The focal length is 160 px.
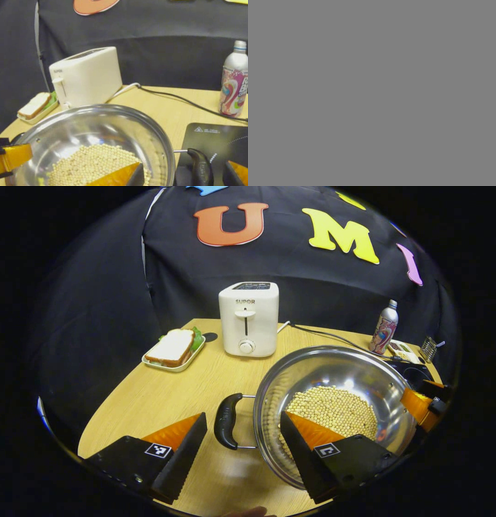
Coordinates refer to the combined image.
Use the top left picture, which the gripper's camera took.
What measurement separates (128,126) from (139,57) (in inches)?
17.69

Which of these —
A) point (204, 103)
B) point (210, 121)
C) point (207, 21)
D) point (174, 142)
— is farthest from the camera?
point (207, 21)

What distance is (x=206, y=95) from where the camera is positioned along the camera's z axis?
1.418ft

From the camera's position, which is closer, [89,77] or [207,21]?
[89,77]

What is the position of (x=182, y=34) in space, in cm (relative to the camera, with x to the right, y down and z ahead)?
(20.2, -25.7, 52.1)

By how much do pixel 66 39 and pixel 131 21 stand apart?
368mm

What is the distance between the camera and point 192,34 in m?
0.505

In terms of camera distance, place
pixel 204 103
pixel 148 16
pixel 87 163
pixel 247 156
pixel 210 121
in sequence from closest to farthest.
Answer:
pixel 247 156 → pixel 87 163 → pixel 210 121 → pixel 204 103 → pixel 148 16

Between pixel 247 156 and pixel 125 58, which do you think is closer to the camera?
pixel 247 156

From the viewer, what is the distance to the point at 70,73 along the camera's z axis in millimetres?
368

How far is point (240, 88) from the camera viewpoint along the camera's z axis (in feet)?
0.874

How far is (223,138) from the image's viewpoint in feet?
0.620

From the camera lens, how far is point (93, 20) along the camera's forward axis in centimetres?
63.8

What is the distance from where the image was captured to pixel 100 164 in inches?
9.04

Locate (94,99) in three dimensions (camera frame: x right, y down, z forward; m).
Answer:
(-0.082, 0.017, 0.423)

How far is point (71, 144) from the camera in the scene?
278 mm

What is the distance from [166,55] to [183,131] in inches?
15.32

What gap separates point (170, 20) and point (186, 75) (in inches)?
10.27

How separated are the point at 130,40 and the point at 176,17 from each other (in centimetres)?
20.9

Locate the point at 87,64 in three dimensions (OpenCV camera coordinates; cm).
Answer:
(-9.7, -8.0, 38.4)

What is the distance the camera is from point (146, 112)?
402mm

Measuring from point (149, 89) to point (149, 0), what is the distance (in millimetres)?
407

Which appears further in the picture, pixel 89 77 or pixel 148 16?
pixel 148 16
